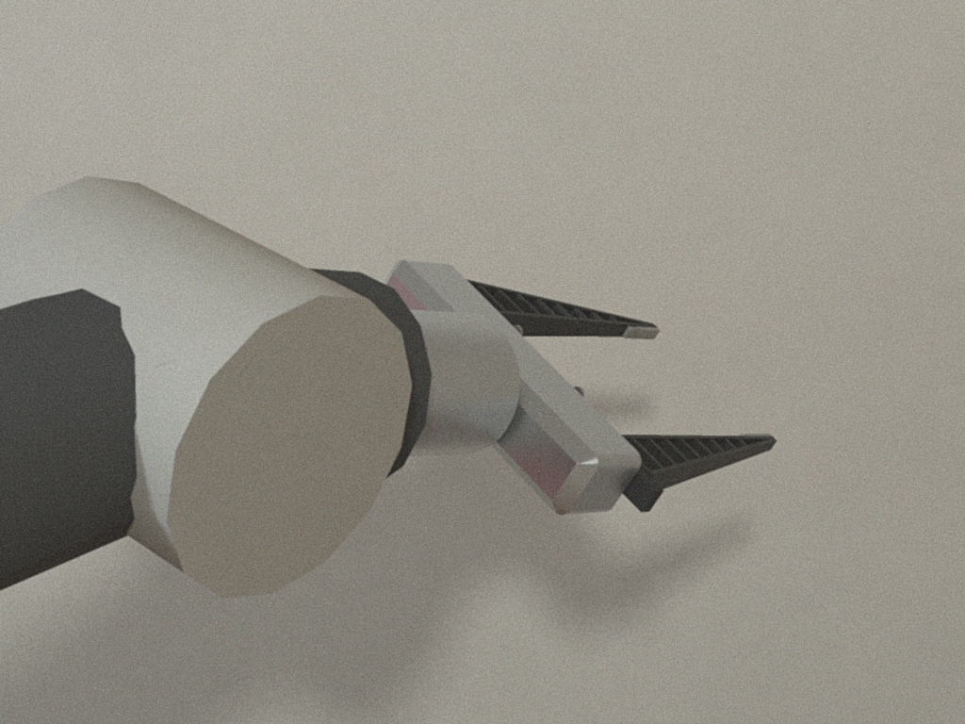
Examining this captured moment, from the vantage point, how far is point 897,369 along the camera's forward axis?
0.989m

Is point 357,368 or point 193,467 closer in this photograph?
point 193,467

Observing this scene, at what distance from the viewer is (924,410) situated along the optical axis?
3.293ft

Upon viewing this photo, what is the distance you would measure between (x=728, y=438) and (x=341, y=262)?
269 mm

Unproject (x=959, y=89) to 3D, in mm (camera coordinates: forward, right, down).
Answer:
(910, 220, -126)

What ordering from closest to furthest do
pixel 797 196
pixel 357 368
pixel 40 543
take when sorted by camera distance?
1. pixel 40 543
2. pixel 357 368
3. pixel 797 196

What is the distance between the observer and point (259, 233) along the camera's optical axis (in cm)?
92.3

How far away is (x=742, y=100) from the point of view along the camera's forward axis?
35.63 inches

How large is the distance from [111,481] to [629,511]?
55.3 cm

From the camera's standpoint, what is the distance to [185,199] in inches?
35.87

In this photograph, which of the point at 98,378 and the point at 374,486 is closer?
the point at 98,378

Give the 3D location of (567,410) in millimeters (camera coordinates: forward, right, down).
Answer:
(649, 28, 16)

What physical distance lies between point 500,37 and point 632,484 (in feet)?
0.958

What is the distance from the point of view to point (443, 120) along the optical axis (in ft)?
2.951

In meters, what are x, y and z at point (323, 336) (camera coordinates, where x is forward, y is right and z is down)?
(0.520, -0.042, -0.007)

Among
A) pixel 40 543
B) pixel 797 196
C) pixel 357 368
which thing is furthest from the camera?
pixel 797 196

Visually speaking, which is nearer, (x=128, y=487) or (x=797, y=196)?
(x=128, y=487)

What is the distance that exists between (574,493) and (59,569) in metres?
0.459

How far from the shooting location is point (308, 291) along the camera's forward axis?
0.514 m

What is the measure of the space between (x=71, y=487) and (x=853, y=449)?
0.599 meters

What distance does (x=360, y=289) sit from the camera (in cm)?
58.6

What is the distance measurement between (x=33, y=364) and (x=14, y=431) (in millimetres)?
21

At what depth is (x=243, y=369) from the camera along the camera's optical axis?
1.645 ft
